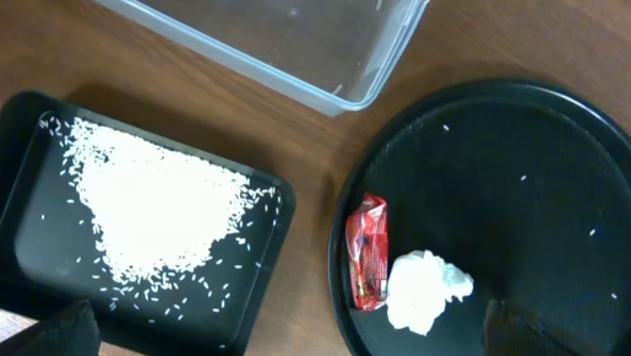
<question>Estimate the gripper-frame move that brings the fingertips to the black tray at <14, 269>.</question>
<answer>26.4 cm to the left; 16.7 cm down; 22.5 cm forward.</answer>
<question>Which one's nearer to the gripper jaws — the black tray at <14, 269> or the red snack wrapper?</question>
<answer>The red snack wrapper.</answer>
